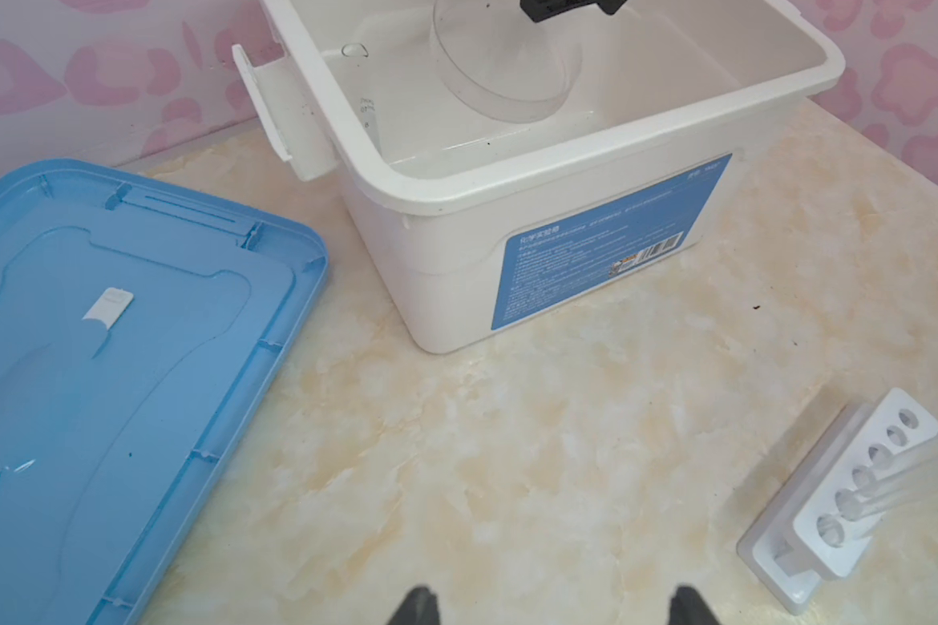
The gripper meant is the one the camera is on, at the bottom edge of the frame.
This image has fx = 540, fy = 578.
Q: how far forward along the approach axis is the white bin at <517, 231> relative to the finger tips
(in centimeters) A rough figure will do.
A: 22 centimeters.
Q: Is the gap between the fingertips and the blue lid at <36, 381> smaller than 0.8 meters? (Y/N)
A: Y.
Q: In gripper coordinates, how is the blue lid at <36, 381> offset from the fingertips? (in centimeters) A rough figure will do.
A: Left by 31 centimeters, down by 10 centimeters and forward by 21 centimeters.
